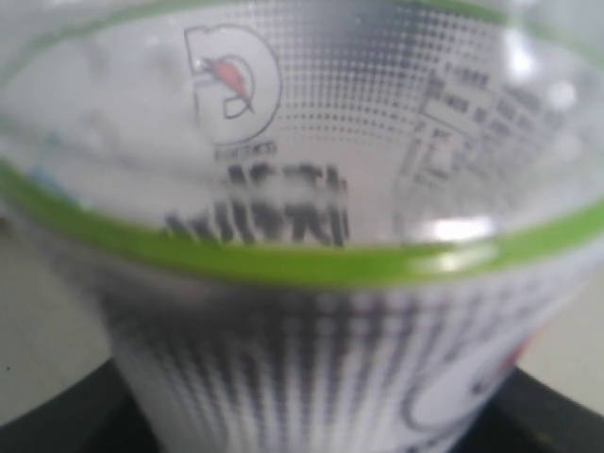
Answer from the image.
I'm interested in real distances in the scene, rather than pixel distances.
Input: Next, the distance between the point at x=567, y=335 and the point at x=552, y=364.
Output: About 32 millimetres
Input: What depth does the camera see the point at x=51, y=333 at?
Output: About 190 millimetres
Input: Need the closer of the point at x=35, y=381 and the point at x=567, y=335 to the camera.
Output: The point at x=35, y=381
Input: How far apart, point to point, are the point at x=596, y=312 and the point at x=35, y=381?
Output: About 325 millimetres
